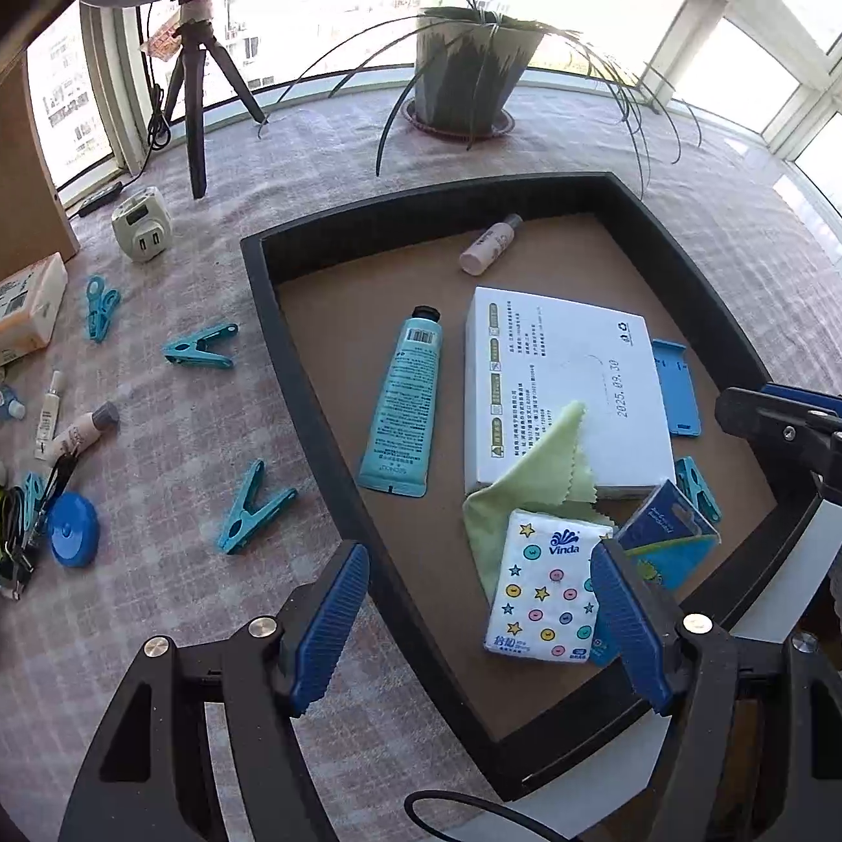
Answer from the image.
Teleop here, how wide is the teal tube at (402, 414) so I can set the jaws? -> 31 mm.
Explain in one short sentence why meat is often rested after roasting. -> Resting helps the meat hold on to its juices when it is sliced.
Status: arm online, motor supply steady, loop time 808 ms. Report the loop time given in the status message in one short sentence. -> The loop time is 808 ms.
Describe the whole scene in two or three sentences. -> A black-rimmed tray sits on a plaid-covered surface near large windows, holding a white box, a teal tube, a small bottle, a green cloth and a Vinda tissue pack, among other things. Teal clips, small bottles and a blue round object lie to the left of the tray. A potted plant and a small tripod stand near the windows, and black gripper parts with blue pads are in the foreground.
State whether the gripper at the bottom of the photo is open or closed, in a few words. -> The gripper is open.
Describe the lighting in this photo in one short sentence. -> Bright daylight comes through the windows, which look overexposed.
